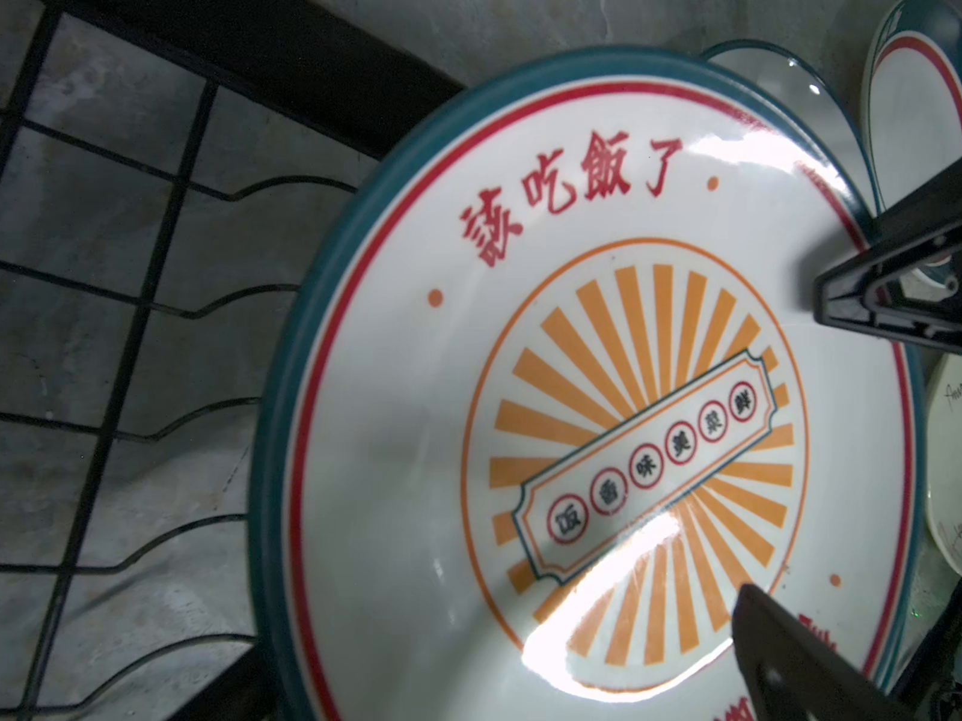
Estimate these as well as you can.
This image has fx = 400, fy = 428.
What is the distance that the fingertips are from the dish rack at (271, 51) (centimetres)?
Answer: About 15.5 cm from the dish rack at (271, 51).
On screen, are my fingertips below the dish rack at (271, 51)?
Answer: Yes.
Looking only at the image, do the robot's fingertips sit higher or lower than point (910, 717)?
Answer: In the image, the robot's fingertips appear higher than point (910, 717).
